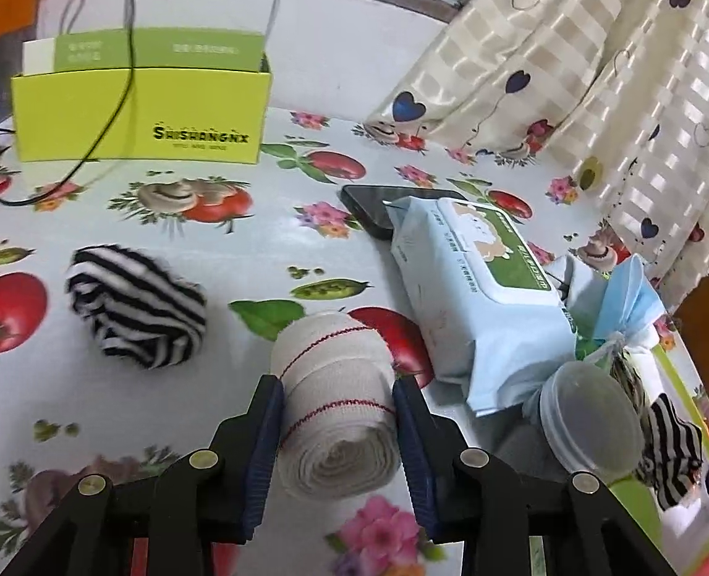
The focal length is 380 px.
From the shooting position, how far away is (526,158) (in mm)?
556

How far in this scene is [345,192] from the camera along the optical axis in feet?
1.12

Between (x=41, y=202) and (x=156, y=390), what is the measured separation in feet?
0.70

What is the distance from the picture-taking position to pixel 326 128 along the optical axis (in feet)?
1.60

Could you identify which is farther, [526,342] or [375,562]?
[526,342]

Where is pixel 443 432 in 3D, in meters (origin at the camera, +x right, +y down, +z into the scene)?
(0.022, 0.036, 0.088)

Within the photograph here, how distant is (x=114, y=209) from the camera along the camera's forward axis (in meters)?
0.25

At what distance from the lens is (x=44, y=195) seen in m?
0.22

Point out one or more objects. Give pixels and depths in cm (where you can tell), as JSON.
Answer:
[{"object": "heart-print curtain", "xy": [645, 48]}, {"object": "table", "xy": [26, 431], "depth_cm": 12.0}]

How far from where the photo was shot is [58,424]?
13.0 cm

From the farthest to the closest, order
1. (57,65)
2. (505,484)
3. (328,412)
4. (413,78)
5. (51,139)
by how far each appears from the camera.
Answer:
1. (413,78)
2. (51,139)
3. (57,65)
4. (328,412)
5. (505,484)

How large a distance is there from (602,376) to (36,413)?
11.67 inches

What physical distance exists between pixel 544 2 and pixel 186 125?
499 millimetres

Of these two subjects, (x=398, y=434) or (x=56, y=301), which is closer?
(x=398, y=434)

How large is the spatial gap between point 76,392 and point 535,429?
226 millimetres

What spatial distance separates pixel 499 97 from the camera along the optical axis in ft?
1.55

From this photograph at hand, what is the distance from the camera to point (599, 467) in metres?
0.13

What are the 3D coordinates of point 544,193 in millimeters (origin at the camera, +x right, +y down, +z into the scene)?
(285, -139, 504)
